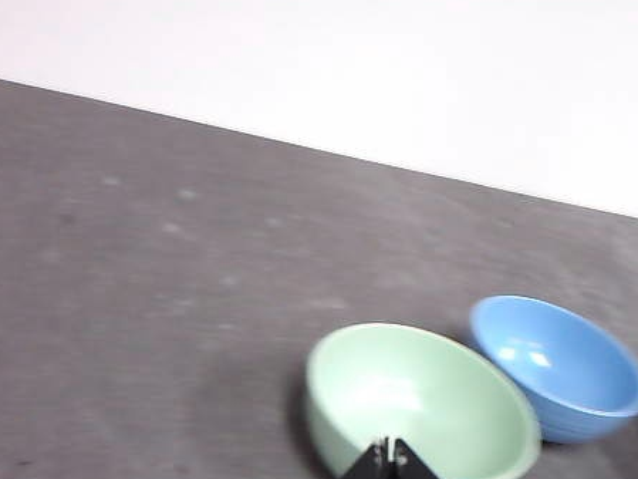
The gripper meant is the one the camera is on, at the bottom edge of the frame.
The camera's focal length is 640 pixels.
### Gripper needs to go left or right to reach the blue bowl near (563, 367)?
Right.

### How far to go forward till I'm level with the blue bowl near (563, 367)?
37 cm.

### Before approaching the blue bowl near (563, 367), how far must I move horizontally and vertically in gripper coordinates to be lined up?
Right by 14 cm, down by 14 cm.

